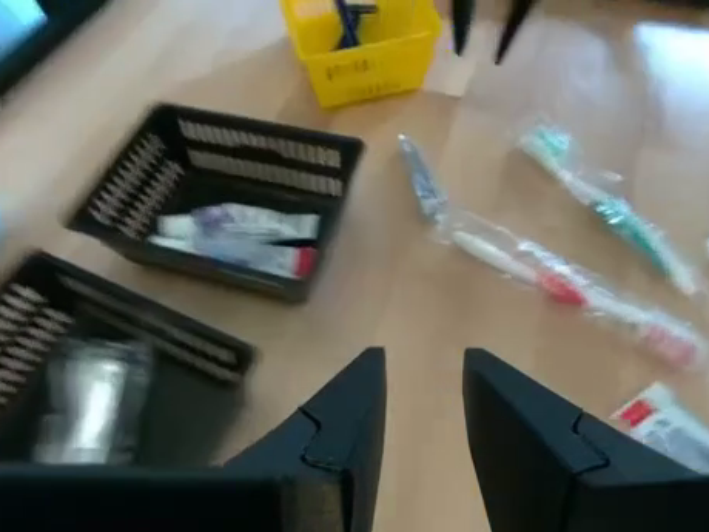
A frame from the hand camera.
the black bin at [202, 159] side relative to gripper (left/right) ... Left.
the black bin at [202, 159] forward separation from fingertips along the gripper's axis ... 275 millimetres.
